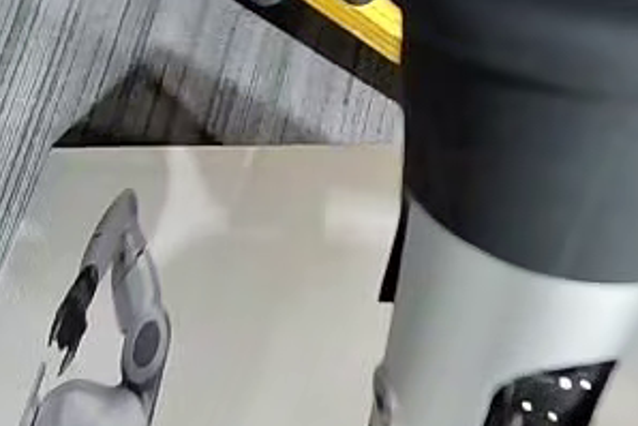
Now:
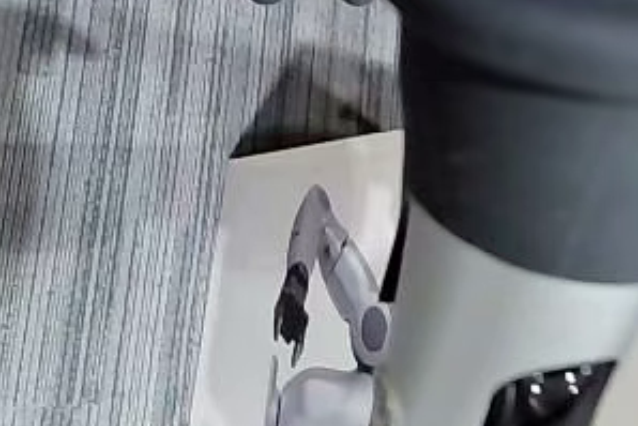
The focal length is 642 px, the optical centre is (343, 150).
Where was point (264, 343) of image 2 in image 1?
[36, 347]
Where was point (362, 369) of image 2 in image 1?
[126, 385]
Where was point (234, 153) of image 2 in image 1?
[58, 142]
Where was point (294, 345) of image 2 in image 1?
[66, 352]
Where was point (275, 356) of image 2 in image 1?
[44, 362]
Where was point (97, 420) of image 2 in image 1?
out of view
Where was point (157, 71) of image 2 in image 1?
out of view
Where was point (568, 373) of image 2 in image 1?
on the gripper
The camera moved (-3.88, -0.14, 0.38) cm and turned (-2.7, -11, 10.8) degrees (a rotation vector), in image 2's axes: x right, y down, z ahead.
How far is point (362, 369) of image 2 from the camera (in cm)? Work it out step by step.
In image 1: (126, 385)
Lens distortion: small
With the camera's turn undone = (126, 385) rotated by (2.7, 11, -10.8) degrees = (300, 366)
Disparity in x = 300 - 362 = -62 px
Pixels from centre = 300 - 343 = -43 px
Depth = (focal length * move right - pixels from centre * move ahead) / disparity = (642 * (-3.88) - (-43) * 0.38) / (-62) = (-2490.96 - (-16.34)) / (-62) = -2474.62 / (-62) = 39.9 cm
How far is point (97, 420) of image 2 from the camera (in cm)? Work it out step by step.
In image 1: out of view, so can't triangulate
Depth by eye ≈ 56.9 cm
